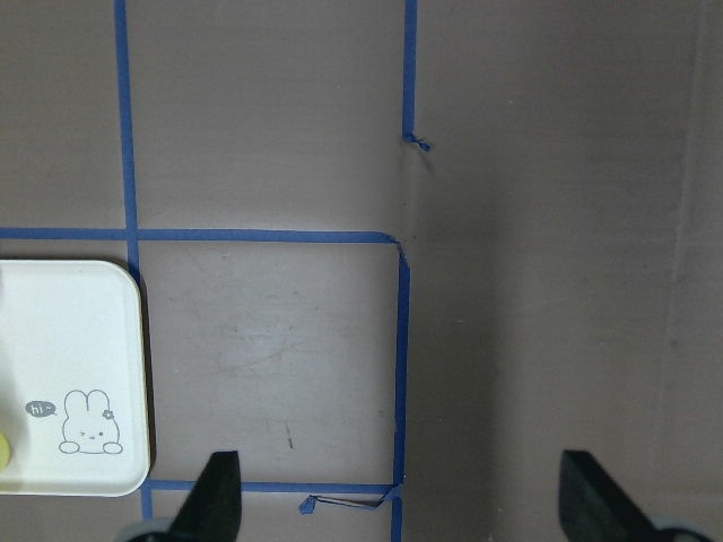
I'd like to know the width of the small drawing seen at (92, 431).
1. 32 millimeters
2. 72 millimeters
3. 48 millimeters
3
